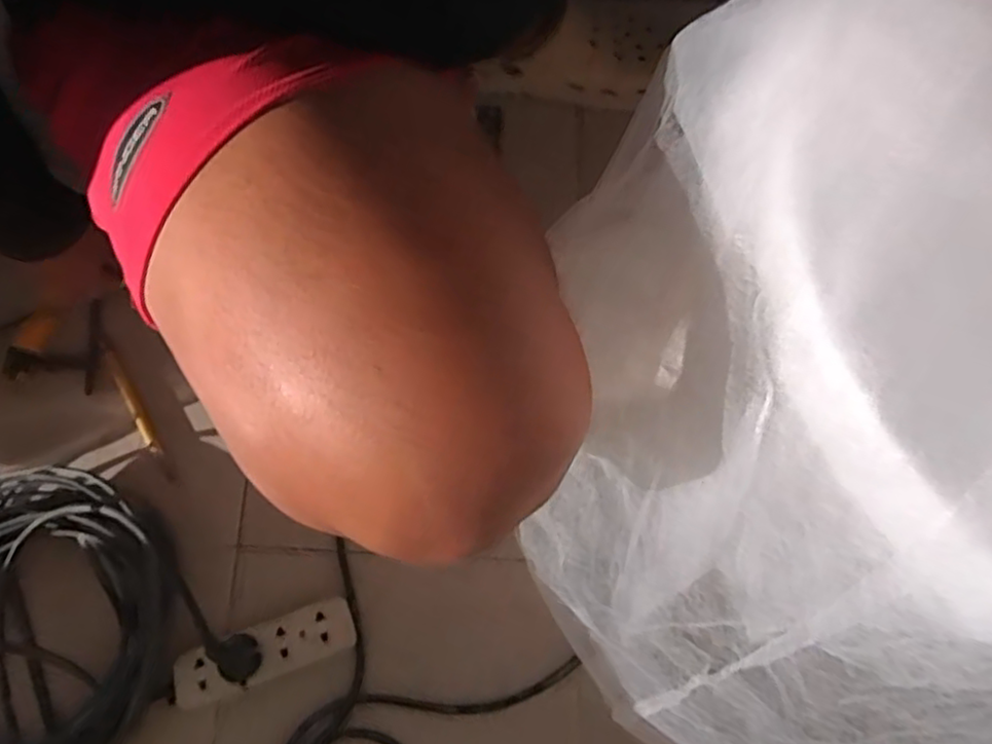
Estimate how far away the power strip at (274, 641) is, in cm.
55.7
